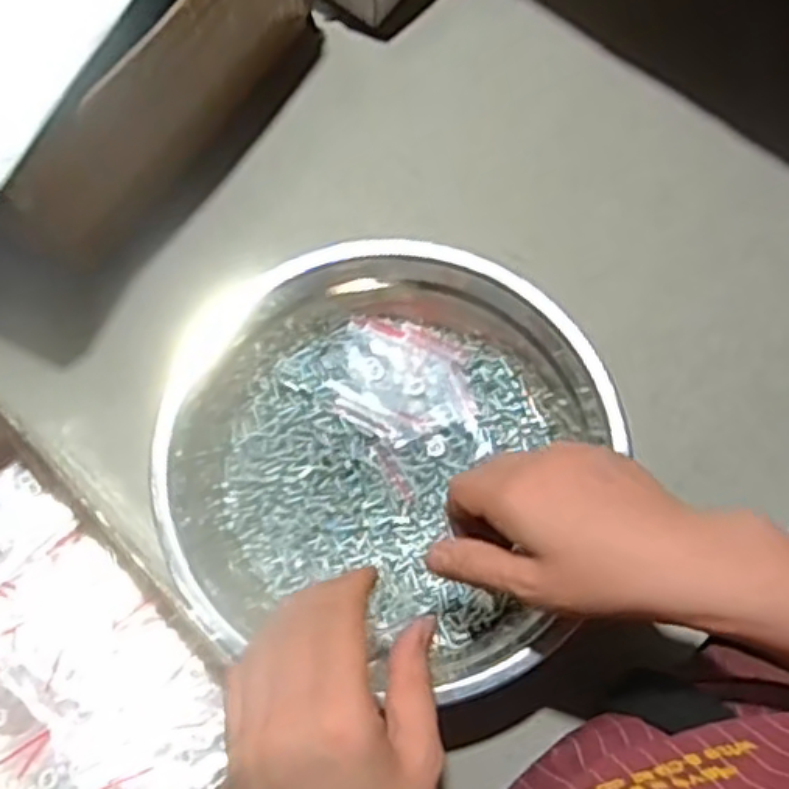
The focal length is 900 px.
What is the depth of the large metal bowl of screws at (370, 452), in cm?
50.8
